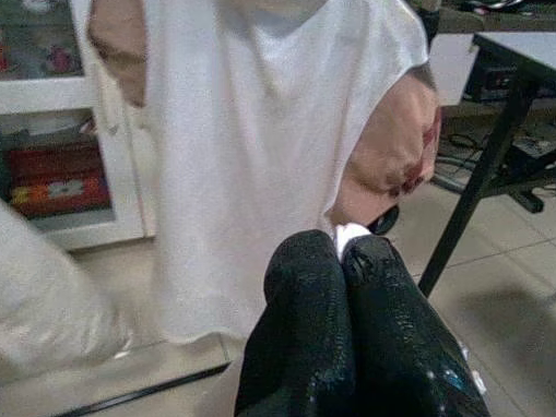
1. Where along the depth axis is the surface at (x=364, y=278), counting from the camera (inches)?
3
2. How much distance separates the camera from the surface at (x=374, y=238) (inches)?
3
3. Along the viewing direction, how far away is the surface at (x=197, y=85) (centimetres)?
49
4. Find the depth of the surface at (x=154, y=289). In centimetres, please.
67
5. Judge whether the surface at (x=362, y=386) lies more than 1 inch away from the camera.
yes
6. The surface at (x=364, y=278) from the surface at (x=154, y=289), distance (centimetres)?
64
